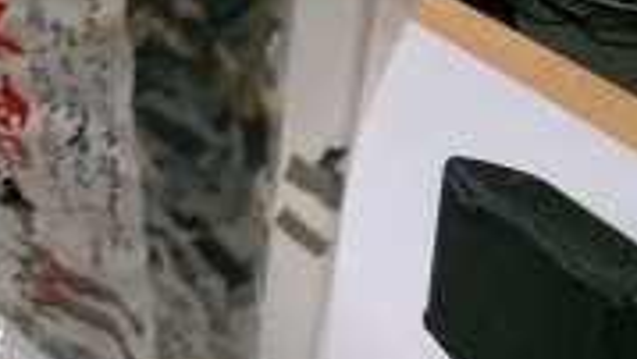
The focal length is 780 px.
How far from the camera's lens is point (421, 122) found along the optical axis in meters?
0.426

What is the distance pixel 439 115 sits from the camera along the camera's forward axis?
433mm

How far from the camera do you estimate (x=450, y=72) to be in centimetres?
46.4

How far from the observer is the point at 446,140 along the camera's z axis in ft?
1.376

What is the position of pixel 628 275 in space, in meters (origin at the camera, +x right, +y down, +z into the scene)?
(0.027, 0.009, 0.078)

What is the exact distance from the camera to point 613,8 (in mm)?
1922

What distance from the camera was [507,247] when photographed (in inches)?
3.47

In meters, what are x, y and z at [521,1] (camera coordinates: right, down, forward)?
(0.448, -0.408, 1.894)

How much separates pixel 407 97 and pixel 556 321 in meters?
0.366

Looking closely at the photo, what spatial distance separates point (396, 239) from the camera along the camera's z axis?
361 millimetres

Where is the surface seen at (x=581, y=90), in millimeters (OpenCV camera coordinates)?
(151, -53, 498)

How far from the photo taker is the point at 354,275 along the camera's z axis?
0.341m

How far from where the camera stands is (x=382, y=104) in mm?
434
